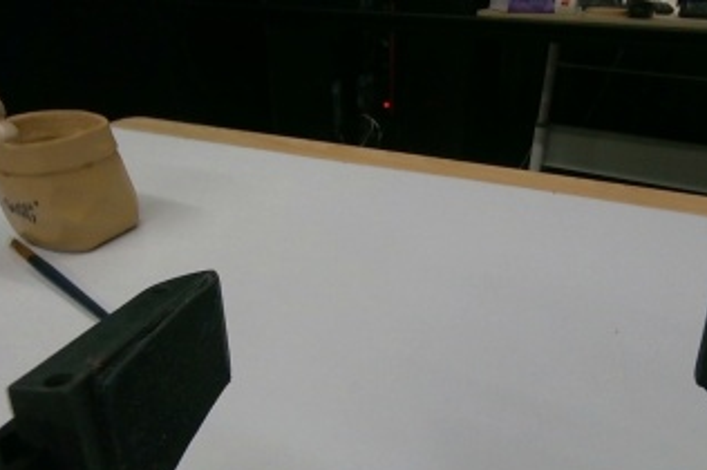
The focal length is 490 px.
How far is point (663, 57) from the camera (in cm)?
142.3
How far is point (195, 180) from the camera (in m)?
0.435
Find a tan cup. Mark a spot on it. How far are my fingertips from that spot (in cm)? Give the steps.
Where the fingertips would meet: pixel (455, 296), depth ≈ 11.2 cm
Tan cup: pixel (68, 198), depth ≈ 30.9 cm
Ahead = object depth - fingertip depth = 30.9 - 11.2 = 19.7 cm
Right of the fingertips ≈ -23.2 cm
Down from the fingertips ≈ -5.1 cm
Distance = √(ahead² + right² + down²) = √(19.7² + (-23.2)² + (-5.1)²) = 30.9 cm
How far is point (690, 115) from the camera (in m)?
1.469
